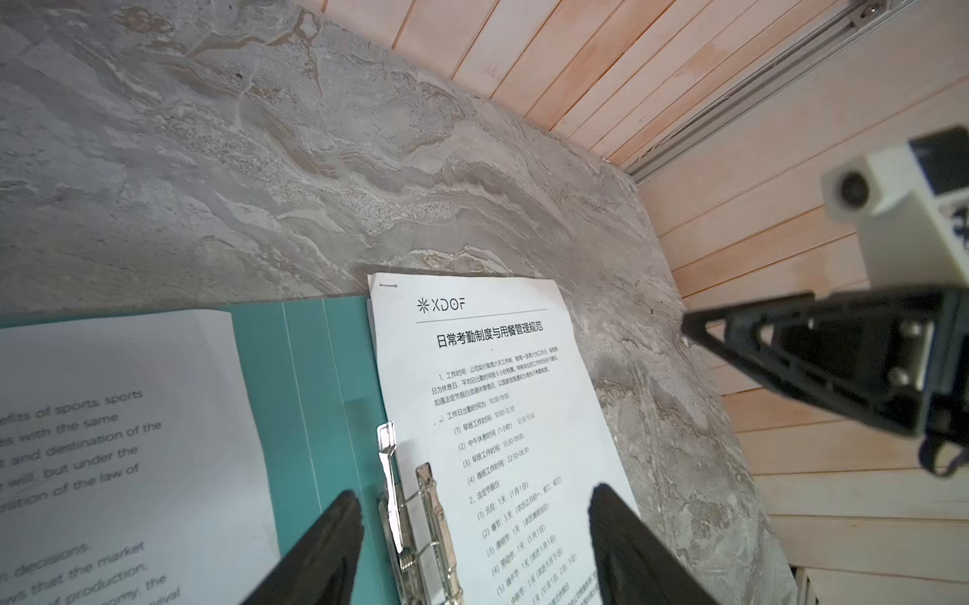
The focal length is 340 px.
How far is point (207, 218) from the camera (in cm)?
17.1
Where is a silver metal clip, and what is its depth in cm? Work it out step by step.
Location: (398, 532)
Edge pixels: (382, 522), (443, 510)
Apparent size = sqrt((443 - 382)^2 + (522 - 510)^2) = 62 px
Physical size ≈ 3.1 cm
Distance from the camera = focal length * physical size / apparent size = 340 * 3.1 / 62 = 17.0 cm
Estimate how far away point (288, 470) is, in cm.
15.7
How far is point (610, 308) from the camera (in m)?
0.421
